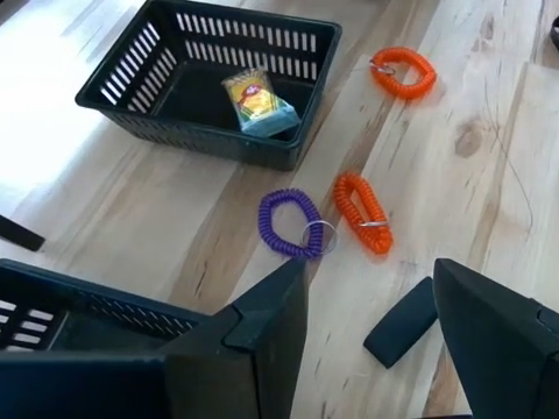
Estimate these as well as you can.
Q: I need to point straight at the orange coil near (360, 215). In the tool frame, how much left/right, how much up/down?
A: Right: 0.3 inches, then down: 1.3 inches.
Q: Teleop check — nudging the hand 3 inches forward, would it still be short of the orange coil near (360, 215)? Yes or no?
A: Yes.
